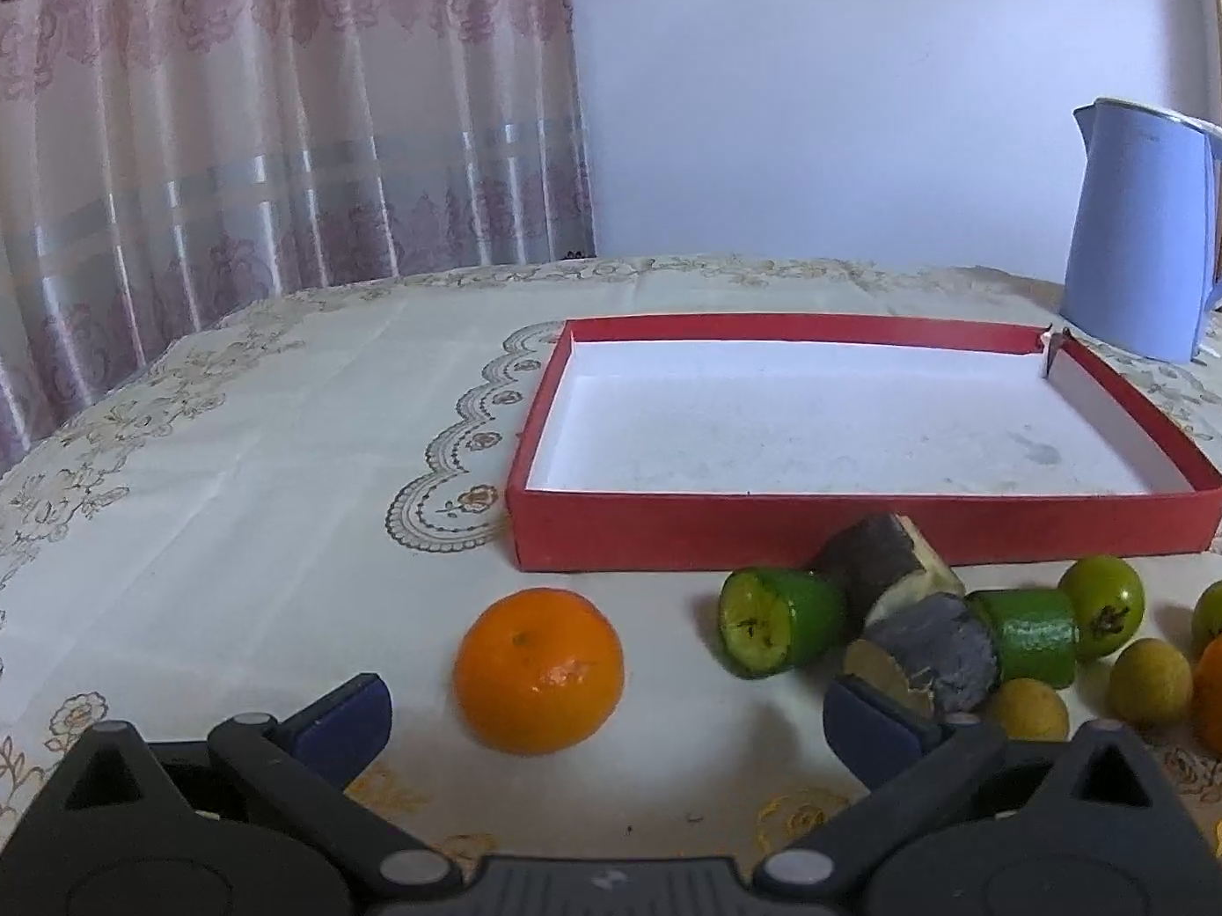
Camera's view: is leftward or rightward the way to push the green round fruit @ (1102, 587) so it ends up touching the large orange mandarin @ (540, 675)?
leftward
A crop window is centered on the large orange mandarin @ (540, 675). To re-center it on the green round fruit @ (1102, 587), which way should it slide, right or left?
right
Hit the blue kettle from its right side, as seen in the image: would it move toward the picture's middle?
yes
